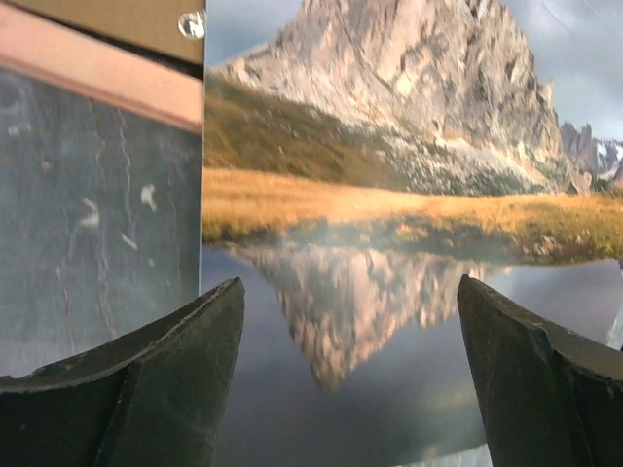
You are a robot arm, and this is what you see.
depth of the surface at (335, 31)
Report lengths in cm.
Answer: About 17.3 cm
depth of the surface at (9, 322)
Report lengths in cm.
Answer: About 19.6 cm
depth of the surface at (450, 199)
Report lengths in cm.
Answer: About 20.8 cm
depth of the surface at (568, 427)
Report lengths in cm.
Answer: About 6.9 cm
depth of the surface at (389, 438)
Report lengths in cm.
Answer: About 25.4 cm
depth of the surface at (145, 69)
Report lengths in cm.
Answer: About 16.0 cm
